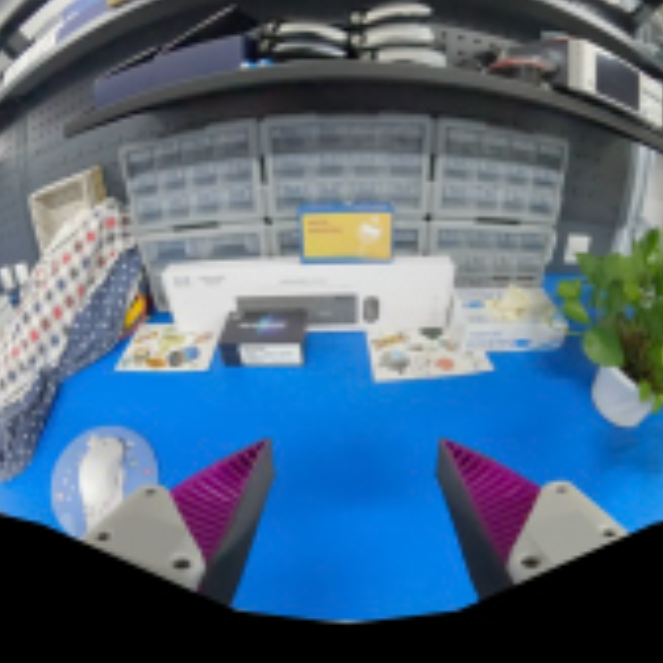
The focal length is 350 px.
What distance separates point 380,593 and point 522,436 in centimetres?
29.7

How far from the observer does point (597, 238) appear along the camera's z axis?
2.384ft

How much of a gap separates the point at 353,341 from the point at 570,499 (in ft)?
1.797

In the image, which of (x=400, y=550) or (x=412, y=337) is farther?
(x=412, y=337)

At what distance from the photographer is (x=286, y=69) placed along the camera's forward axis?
1.030 feet

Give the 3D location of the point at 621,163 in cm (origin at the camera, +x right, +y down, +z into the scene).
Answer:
(78.6, -44.3, 58.8)

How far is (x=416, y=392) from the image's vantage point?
1.697ft

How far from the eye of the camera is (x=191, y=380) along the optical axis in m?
0.553

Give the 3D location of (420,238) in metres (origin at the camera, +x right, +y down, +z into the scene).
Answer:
(0.161, -0.168, 0.600)

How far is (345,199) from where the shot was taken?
0.564 meters

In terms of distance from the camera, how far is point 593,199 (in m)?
0.663

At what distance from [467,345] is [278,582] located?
0.472m

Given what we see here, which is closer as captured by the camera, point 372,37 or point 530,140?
point 372,37

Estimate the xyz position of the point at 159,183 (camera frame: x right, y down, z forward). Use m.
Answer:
(-0.323, -0.268, 0.541)

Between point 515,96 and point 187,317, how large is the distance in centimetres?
67.8

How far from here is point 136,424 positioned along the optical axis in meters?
0.472

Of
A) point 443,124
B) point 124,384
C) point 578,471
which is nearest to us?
point 578,471

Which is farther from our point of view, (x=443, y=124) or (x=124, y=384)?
(x=124, y=384)

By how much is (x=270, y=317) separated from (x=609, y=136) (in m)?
0.952

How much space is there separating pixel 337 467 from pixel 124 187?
782 mm

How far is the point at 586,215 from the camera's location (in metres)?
0.693

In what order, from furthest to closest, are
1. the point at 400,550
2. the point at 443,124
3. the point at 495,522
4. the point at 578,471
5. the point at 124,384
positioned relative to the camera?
1. the point at 124,384
2. the point at 443,124
3. the point at 578,471
4. the point at 400,550
5. the point at 495,522

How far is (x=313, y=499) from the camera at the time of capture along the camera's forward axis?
386 millimetres
